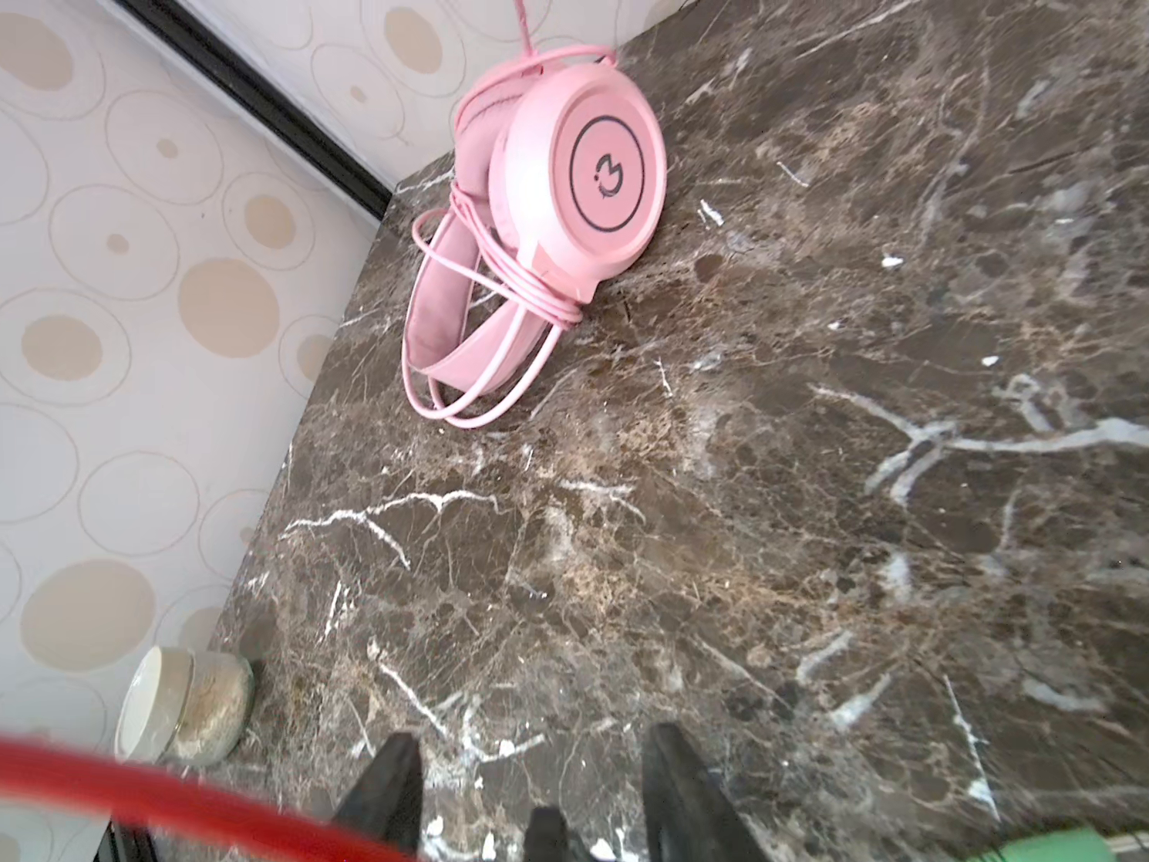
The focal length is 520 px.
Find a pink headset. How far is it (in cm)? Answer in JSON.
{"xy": [557, 156], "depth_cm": 25.7}
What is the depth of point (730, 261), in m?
0.268
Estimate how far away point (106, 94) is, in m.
0.519
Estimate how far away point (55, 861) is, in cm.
52.1
